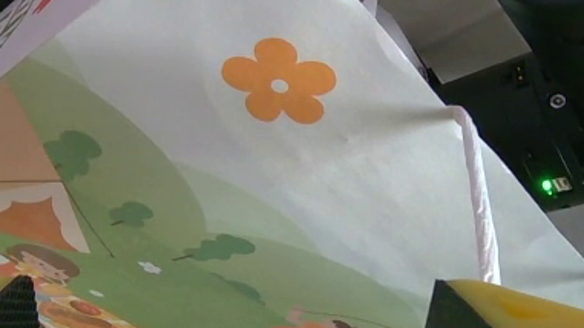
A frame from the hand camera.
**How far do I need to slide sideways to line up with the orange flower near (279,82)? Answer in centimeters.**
1.0 cm to the right

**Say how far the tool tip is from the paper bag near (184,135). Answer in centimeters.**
Approximately 6.4 cm

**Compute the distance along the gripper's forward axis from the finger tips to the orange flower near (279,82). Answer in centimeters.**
Approximately 4.9 cm

